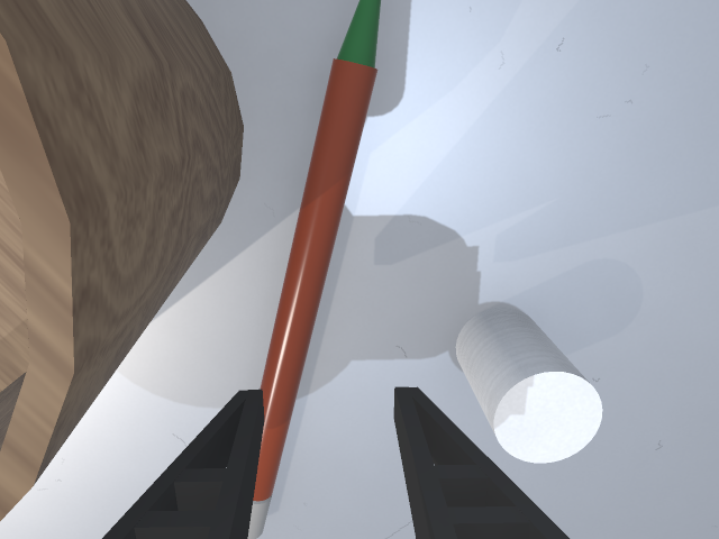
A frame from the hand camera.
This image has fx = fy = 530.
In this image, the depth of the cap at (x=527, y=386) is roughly 10.5 centimetres.
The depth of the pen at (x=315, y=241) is 11.5 centimetres.
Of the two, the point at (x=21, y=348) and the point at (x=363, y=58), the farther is the point at (x=21, y=348).
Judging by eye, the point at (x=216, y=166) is 8.7 centimetres from the camera.
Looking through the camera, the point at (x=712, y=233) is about 13.1 centimetres away.
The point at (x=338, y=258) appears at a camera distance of 12.7 centimetres.
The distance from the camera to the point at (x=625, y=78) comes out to 11.8 centimetres.
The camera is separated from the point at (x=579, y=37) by 11.5 centimetres.
